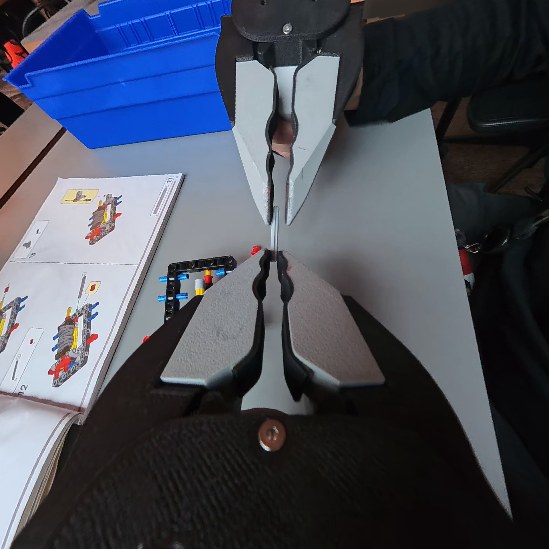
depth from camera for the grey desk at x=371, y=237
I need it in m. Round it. 0.21 m
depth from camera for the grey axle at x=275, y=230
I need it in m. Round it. 0.15 m
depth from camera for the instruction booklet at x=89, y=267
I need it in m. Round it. 0.25 m
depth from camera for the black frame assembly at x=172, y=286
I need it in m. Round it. 0.19 m
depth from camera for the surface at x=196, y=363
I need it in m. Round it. 0.07 m
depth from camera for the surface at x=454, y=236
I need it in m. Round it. 0.20 m
